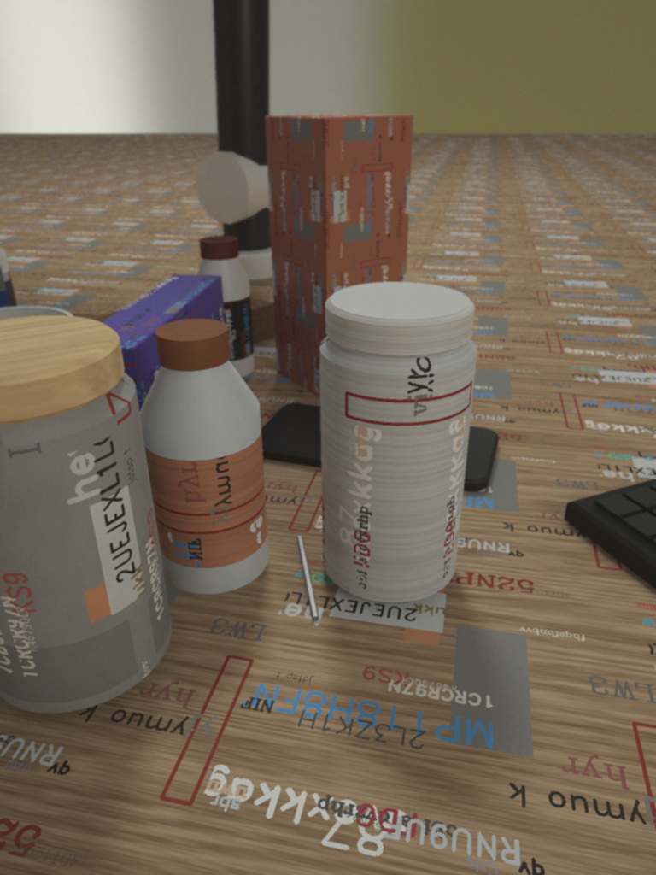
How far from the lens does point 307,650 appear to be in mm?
277

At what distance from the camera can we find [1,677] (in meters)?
0.240

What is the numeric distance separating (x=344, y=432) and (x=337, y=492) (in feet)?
0.099

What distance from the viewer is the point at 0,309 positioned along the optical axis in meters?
0.466

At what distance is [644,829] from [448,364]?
165 mm

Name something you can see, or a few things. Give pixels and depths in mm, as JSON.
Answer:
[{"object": "jar", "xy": [395, 437], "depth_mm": 257}, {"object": "box", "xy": [332, 220], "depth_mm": 446}]

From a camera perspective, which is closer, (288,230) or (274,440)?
(274,440)

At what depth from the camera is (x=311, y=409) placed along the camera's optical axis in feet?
1.550

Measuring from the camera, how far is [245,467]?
0.951ft

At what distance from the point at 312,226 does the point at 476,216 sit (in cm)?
92.7

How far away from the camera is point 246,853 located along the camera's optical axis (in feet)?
0.665

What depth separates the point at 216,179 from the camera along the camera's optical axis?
798 mm

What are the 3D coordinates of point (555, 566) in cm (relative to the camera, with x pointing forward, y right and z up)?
(32.5, 11.2, -6.3)

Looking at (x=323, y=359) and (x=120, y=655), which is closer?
(x=120, y=655)

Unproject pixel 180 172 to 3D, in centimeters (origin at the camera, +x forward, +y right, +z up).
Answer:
(214.1, -47.6, 85.6)

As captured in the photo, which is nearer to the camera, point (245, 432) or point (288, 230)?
point (245, 432)

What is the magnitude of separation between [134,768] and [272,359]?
404mm

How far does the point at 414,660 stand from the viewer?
0.272m
